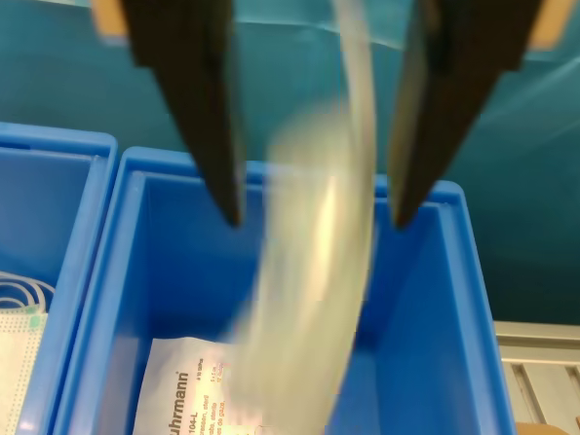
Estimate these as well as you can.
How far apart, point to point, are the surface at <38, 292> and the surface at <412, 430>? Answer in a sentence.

My estimate is 20.5 centimetres.

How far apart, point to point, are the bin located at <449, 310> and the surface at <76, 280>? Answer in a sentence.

My estimate is 14.4 centimetres.

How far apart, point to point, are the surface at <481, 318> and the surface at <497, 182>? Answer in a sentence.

My estimate is 26.8 centimetres.

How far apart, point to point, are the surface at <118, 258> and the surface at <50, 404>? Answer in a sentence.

My estimate is 5.9 centimetres.

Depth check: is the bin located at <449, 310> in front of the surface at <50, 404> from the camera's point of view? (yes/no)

No.

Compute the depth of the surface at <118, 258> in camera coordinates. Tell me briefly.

22.9 centimetres, roughly.

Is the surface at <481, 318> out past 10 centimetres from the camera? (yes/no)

Yes.

